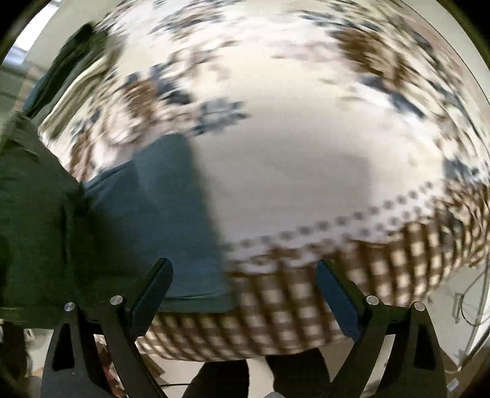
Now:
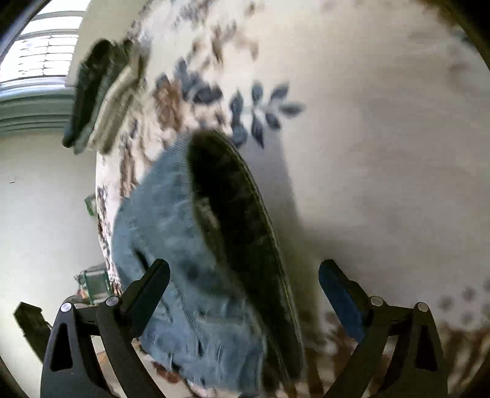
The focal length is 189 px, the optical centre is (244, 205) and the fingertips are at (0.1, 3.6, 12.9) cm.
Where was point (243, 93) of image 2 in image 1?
[211, 102]
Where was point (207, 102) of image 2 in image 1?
[179, 103]
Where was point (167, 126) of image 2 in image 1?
[138, 115]
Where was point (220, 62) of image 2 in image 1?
[195, 76]
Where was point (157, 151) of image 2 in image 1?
[124, 135]
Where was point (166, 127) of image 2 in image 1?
[137, 116]
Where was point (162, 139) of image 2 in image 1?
[131, 125]
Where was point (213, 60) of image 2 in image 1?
[188, 74]
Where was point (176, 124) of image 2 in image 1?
[148, 115]
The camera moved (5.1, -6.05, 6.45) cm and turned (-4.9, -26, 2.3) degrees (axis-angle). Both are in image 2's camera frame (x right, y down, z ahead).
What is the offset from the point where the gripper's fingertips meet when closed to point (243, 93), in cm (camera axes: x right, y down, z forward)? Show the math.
In image 1: (211, 102)
Lens distortion: too large to triangulate
Estimated depth ≈ 14.7 cm
Right of the camera ≈ -0.1 cm
Down from the camera ≈ -10.0 cm
Offset = (right, down, depth) − fingertips = (-0.1, -10.0, 14.7) − (0.1, 3.6, 12.9) = (-0.2, -13.6, 1.8) cm
Between the fingers? no
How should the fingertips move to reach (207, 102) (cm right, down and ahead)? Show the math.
In image 1: (179, 103)
Lens distortion: too large to triangulate
Estimated depth ≈ 18.0 cm
Right of the camera ≈ -4.0 cm
Down from the camera ≈ -11.2 cm
Offset = (right, down, depth) − fingertips = (-4.0, -11.2, 18.0) − (0.1, 3.6, 12.9) = (-4.1, -14.8, 5.1) cm
Between the fingers? no
